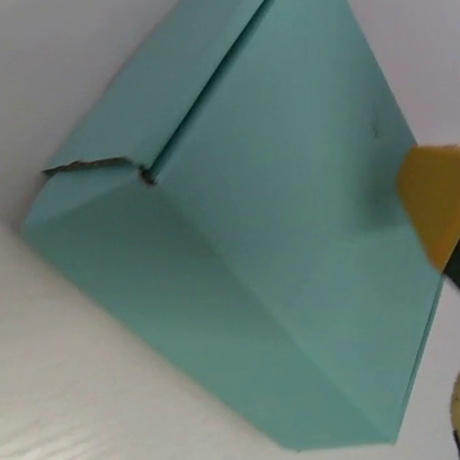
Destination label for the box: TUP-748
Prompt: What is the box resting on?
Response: a white surface

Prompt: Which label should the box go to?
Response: TUP-748

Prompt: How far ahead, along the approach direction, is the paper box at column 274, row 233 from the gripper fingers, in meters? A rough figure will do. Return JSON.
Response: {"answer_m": 0.05}

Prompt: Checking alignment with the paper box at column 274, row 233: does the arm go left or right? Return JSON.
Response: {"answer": "right"}

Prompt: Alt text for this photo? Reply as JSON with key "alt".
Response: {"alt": "A closed teal cardboard box on a white surface, with a yellow-orange tip at the right edge"}

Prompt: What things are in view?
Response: teal cardboard box, yellow-orange gripper tip, white surface

